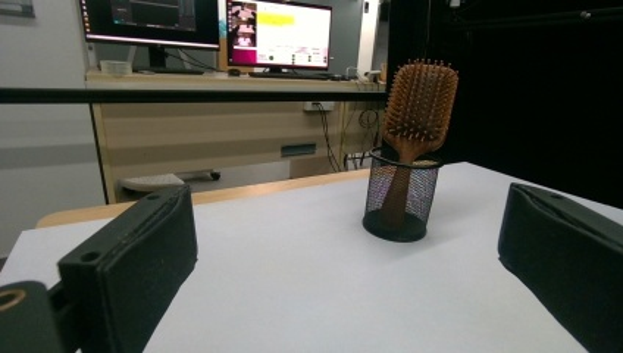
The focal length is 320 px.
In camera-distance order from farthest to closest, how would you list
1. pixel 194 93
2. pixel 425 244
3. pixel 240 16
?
pixel 240 16 > pixel 194 93 > pixel 425 244

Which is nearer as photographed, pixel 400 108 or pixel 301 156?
pixel 400 108

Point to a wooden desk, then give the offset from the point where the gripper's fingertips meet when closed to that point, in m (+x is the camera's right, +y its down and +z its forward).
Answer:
(219, 133), offset (-0.437, -0.208, 1.362)

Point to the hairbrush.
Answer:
[415,111]

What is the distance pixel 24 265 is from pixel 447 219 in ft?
1.61

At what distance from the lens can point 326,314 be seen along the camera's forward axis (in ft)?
0.87

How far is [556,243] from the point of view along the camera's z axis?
73 mm

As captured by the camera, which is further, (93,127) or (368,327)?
(93,127)

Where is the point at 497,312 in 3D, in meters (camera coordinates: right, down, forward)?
(0.162, 0.119, 0.278)

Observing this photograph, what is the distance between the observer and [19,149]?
43.35 inches

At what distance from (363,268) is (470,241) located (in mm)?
159

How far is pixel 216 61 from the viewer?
186.8 centimetres

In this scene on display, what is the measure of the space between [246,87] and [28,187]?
894 millimetres

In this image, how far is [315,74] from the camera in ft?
6.39

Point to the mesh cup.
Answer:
(401, 196)

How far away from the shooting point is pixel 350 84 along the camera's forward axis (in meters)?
1.69

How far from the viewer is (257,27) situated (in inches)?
67.56

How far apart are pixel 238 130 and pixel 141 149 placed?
423mm

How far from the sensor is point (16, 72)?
102.6 cm

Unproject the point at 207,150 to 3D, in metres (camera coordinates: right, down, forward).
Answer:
(-0.482, -0.119, 1.475)
